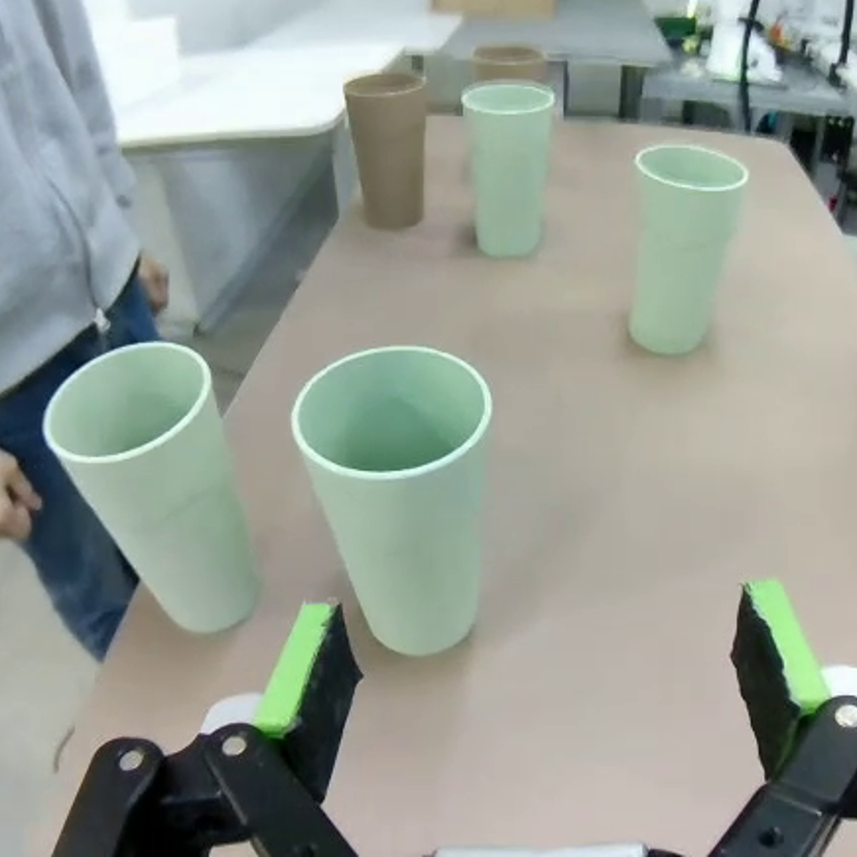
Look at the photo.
Judging by the image, how wide do you think the tan cup @ column 387, row 107 is?
A. 11.0 cm B. 16.3 cm C. 7.4 cm D. 5.0 cm
Answer: C
What's the straight distance from the free mint cup @ column 393, row 422 over to the tan cup @ column 387, row 107?
A. 27.0 cm B. 74.7 cm C. 44.9 cm
Answer: C
The free mint cup @ column 393, row 422 width?
A. 7.6 cm B. 3.5 cm C. 1.6 cm
Answer: A
